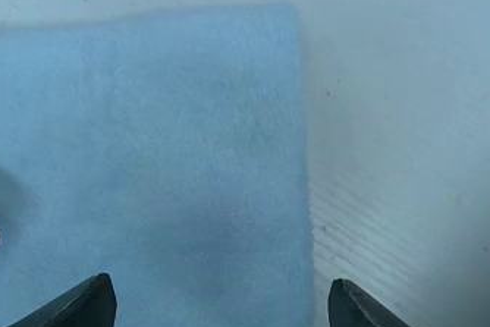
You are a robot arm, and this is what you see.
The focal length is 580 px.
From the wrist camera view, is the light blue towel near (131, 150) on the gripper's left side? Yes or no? Yes
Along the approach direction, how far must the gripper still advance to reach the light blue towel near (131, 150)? Around 0.106 metres
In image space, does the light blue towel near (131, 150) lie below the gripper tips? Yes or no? No
